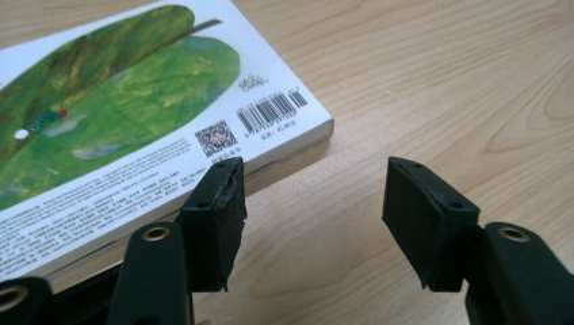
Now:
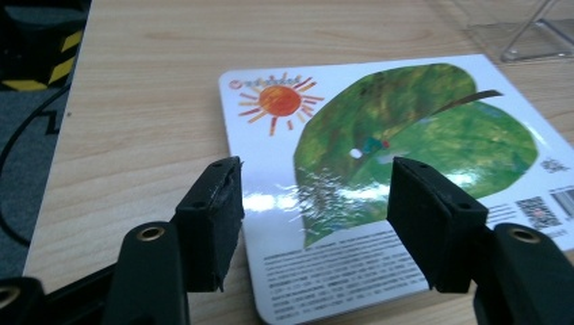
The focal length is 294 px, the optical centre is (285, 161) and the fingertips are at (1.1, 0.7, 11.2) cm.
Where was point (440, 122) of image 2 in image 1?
[137, 72]
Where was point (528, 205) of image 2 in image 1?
[209, 132]
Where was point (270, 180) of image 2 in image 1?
out of view
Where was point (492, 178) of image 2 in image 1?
[176, 115]
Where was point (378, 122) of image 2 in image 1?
[62, 92]
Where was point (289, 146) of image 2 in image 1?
out of view
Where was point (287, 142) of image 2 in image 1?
out of view
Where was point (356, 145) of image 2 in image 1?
[25, 125]
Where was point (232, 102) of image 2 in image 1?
out of view
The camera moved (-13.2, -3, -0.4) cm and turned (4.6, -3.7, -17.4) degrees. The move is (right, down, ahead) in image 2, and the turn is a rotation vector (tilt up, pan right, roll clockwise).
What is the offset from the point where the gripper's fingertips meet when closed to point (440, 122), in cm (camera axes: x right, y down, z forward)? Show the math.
Match in image 1: (137, 72)
Lens distortion: small
With the camera's turn undone = (137, 72) rotated by (-4.6, 3.7, 17.4) degrees = (191, 64)
Shift in x = 191 − 440 = -249 px
Pixels from centre = 191 − 285 = -94 px
Depth = (focal length × move right − pixels from centre × move ahead) / shift = (294 × (-13.2) − (-94) × (-0.4)) / (-249) = (-3880.8 − 37.6) / (-249) = -3918.4 / (-249) = 15.7 cm
Right of the camera = (x − centre x) × depth / focal length = (440 − 285) × 15.7 / 294 = 8.3 cm
Down from the camera = (y − centre y) × depth / focal length = (122 − 161) × 15.7 / 294 = -2.1 cm
Offset = (right, down, depth) − fingertips = (8.3, -2.1, 15.7) − (1.1, 0.7, 11.2) = (7.2, -2.8, 4.5) cm
Is that point where the fingertips would close? no
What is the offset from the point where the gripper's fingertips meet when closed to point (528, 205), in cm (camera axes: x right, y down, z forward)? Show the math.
Match in image 1: (209, 132)
Lens distortion: small
With the camera's turn undone = (209, 132) rotated by (-4.6, 3.7, 17.4) degrees = (237, 137)
Shift in x = 237 − 528 = -291 px
Pixels from centre = 237 − 285 = -48 px
Depth = (focal length × move right − pixels from centre × move ahead) / shift = (294 × (-13.2) − (-48) × (-0.4)) / (-291) = (-3880.8 − 19.2) / (-291) = -3900 / (-291) = 13.4 cm
Right of the camera = (x − centre x) × depth / focal length = (528 − 285) × 13.4 / 294 = 11.1 cm
Down from the camera = (y − centre y) × depth / focal length = (205 − 161) × 13.4 / 294 = 2.0 cm
Offset = (right, down, depth) − fingertips = (11.1, 2.0, 13.4) − (1.1, 0.7, 11.2) = (10.0, 1.3, 2.2) cm
Is that point where the fingertips would close? no
